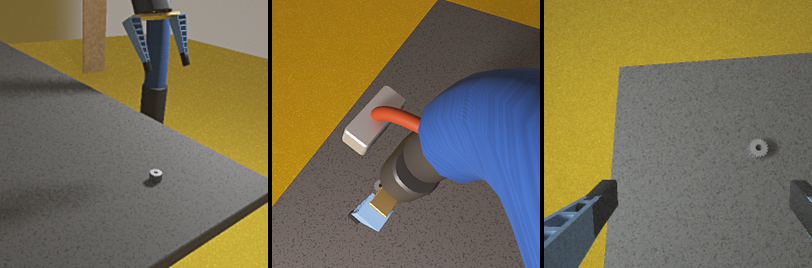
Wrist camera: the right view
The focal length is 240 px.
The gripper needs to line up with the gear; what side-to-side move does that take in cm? Estimate: 7.9 centimetres to the right.
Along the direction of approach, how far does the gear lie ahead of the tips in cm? Still 20.5 centimetres.
